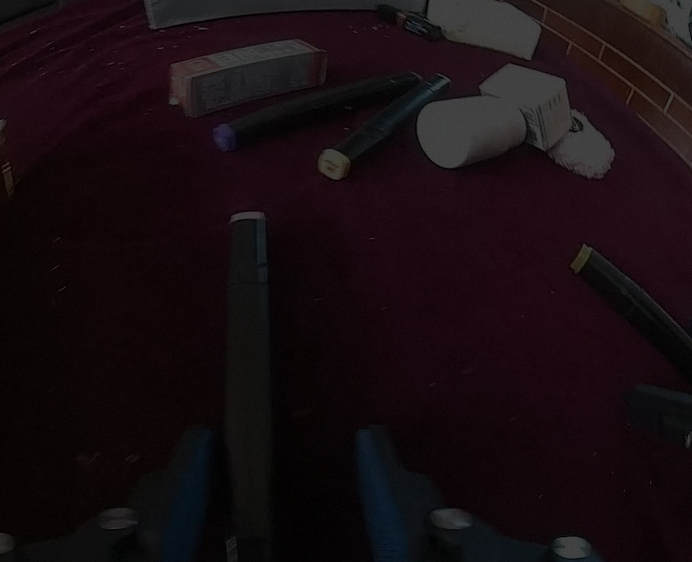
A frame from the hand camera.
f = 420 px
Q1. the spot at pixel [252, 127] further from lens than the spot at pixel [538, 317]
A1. yes

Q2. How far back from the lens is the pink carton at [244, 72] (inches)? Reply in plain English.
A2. 8.7 inches or so.

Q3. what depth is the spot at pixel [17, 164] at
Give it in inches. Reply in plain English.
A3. Its depth is about 7.5 inches.

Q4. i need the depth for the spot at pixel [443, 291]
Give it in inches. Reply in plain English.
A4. It's roughly 6.5 inches from the lens.

